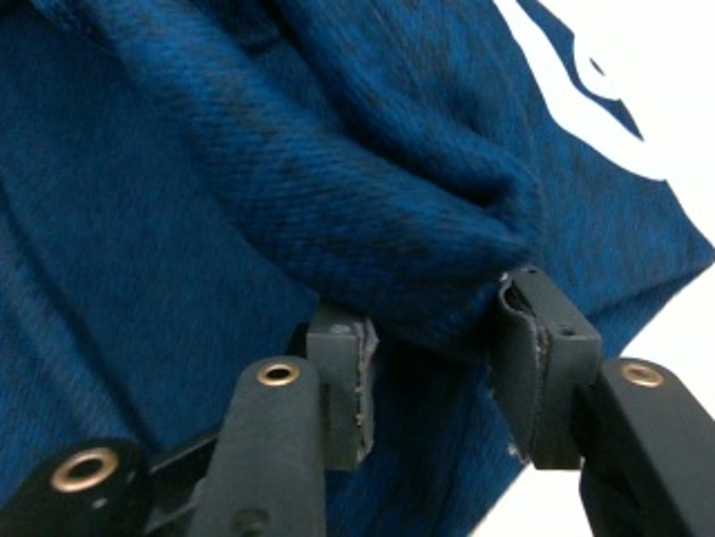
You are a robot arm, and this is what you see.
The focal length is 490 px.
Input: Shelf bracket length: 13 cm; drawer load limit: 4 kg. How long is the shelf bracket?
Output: 13 cm
Input: how much deeper in the frame is the point at (620, 133) than the point at (416, 493)
Output: 62 millimetres.
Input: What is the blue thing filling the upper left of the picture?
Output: A piece of blue fabric, possibly a garment.
Input: What depth does the camera see the point at (615, 236) at?
Output: 148 millimetres.
Input: The point at (255, 146) vs the point at (682, 251), which is nearer the lens?
Output: The point at (255, 146).
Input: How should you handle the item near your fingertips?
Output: Close your fingers firmly on a thick fold and lift slowly so the fabric doesn't slip out or snag.
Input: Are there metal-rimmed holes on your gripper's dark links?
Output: Yes, there are.
